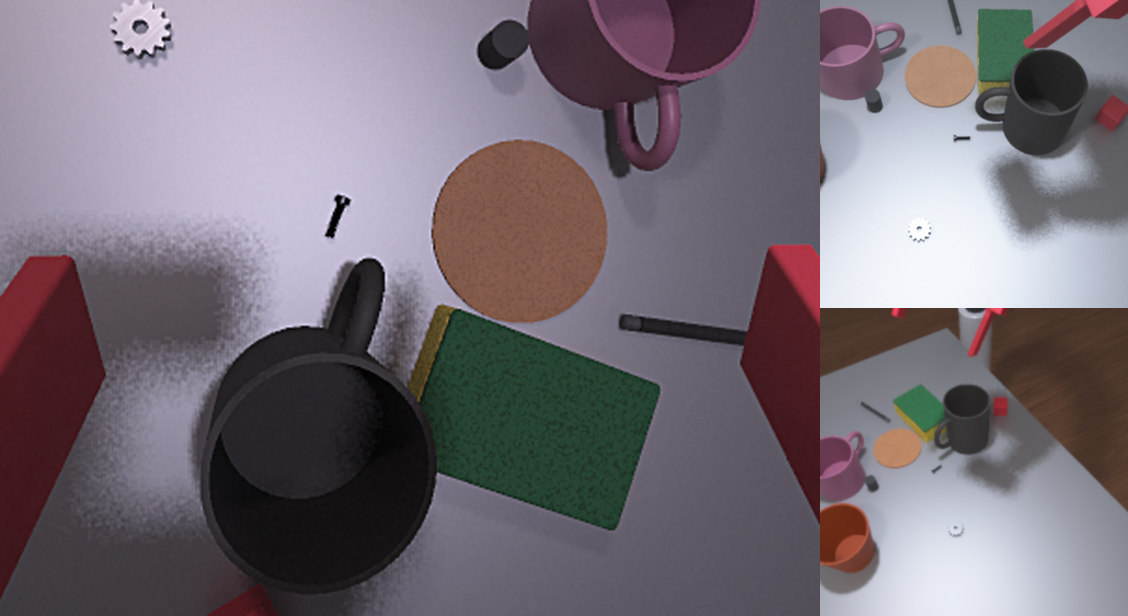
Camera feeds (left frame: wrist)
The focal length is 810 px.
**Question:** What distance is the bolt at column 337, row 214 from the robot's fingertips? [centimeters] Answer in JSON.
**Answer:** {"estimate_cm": 27.5}

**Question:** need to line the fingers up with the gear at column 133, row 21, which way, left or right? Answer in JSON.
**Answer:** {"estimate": "left"}

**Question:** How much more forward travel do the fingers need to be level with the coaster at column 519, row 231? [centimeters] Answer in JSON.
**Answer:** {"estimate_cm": 25.0}

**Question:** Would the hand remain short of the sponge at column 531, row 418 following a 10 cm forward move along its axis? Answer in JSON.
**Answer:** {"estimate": true}

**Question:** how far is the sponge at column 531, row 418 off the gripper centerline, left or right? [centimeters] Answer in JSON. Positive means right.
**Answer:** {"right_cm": 4.8}

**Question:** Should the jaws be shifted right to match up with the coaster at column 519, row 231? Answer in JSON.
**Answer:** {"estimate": true}

